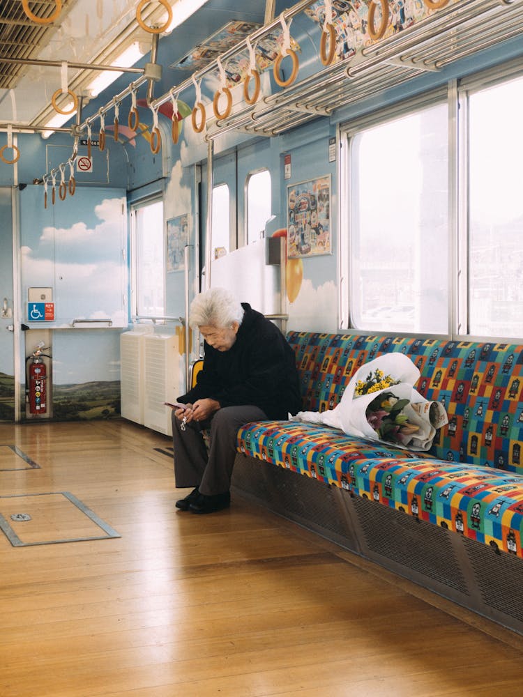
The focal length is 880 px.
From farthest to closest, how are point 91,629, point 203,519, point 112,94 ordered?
1. point 112,94
2. point 203,519
3. point 91,629

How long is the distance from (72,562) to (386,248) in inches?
96.3

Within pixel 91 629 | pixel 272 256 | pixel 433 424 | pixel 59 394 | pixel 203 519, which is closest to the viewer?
pixel 91 629

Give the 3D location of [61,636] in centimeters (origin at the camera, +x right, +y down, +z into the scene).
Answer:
(-67, 97, 296)

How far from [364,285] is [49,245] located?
466 centimetres

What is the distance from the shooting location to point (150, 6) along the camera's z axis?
4586 mm

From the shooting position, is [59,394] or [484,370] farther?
[59,394]

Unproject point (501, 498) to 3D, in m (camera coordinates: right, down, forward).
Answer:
(0.74, 0.47, 2.72)

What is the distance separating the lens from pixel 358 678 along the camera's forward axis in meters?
2.61

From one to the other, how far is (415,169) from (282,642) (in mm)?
2737

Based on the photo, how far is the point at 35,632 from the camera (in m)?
2.99

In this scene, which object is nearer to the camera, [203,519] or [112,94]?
[203,519]

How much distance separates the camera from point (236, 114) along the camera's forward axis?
17.9 ft

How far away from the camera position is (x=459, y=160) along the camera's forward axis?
167 inches

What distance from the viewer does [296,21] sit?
5.28m

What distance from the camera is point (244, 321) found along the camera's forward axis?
4965mm

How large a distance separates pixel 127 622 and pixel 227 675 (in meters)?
0.59

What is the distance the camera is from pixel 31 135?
8.92 metres

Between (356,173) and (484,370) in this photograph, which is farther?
(356,173)

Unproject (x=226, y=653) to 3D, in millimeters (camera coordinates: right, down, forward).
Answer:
(-110, 970, 2797)

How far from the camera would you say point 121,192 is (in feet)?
30.0

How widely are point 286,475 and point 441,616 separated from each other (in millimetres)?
1560

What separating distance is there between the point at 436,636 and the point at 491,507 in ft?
1.76
